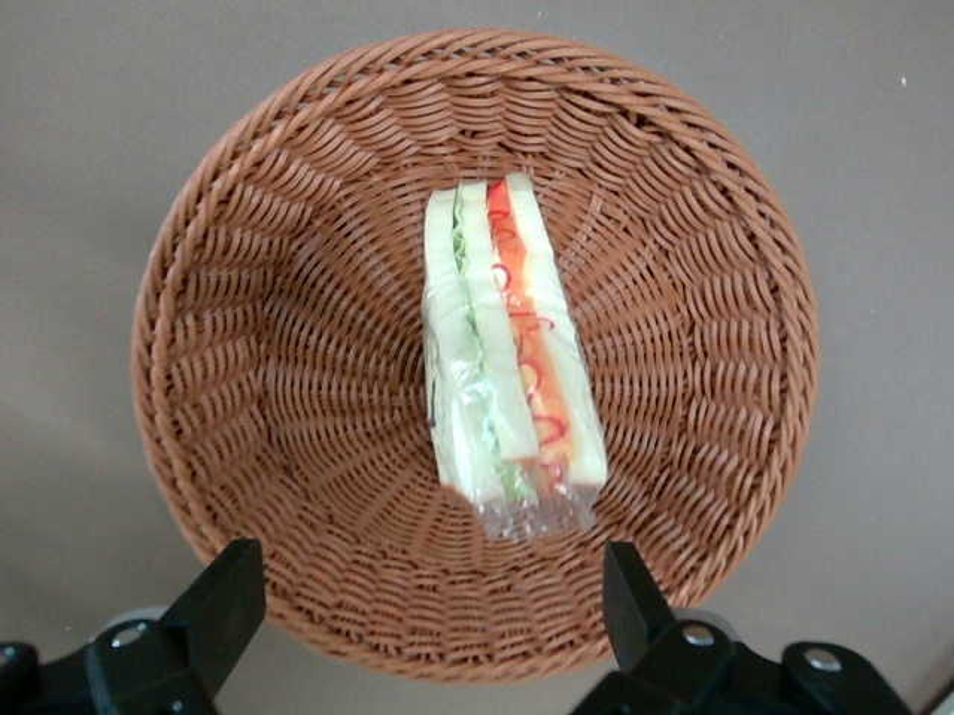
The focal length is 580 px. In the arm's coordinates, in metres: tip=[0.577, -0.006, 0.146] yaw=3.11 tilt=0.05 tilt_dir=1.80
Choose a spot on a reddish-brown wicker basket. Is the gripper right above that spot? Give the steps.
Reddish-brown wicker basket: at (279, 371)
Spot straight below the gripper: (443, 499)
Error right in the image ≈ -0.086 m
Error up in the image ≈ 0.022 m
Image right, in the arm's axes = (cos(yaw), sin(yaw)) = (cos(3.11), sin(3.11)) = (-1.000, 0.032)
Image up, in the arm's axes = (-sin(yaw), cos(yaw)) = (-0.032, -1.000)
Move = error right × image right + error up × image up = -0.086 × (-1.000, 0.032) + 0.022 × (-0.032, -1.000) = (0.085, -0.025) m
Goal = tip + move = (0.577, -0.006) + (0.085, -0.025) = (0.662, -0.031) m
Distance to move = √(0.085² + (-0.025)²) = 0.089 m
Lined up (within 0.02 m)? 0.089 ≥ 0.02, so no
